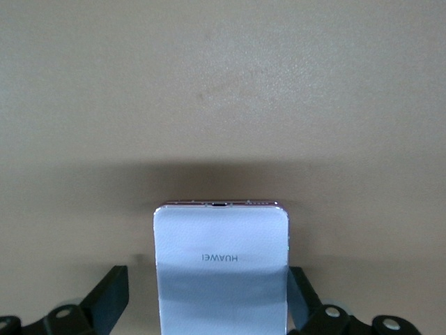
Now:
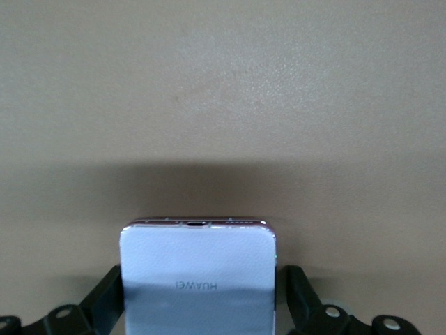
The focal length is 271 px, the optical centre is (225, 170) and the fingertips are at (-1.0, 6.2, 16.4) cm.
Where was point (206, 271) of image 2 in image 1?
[228, 245]
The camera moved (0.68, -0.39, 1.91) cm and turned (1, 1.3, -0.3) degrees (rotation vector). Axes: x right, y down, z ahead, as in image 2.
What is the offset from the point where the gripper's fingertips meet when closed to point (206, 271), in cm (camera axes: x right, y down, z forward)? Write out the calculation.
In image 1: (228, 245)
Lens distortion: small
With the camera's turn undone = (228, 245) rotated by (-1, -1.3, 0.3) degrees = (221, 250)
Disparity in y = 250 - 271 = -21 px
Pixels from centre = 250 - 170 = 80 px
Depth = (focal length × move down - pixels from centre × move ahead) / disparity = (271 × (-0.39) - 80 × 1.91) / (-21) = (-105.69 - 152.8) / (-21) = -258.49 / (-21) = 12.3 cm
Right of the camera = (x - centre x) × depth / focal length = (206 - 225) × 12.3 / 271 = -0.9 cm
Down from the camera = (y - centre y) × depth / focal length = (271 - 170) × 12.3 / 271 = 4.6 cm
Offset = (right, down, depth) - fingertips = (-0.9, 4.6, 12.3) - (-1.0, 6.2, 16.4) = (0.1, -1.6, -4.1) cm
Would the fingertips close on that exact spot? no
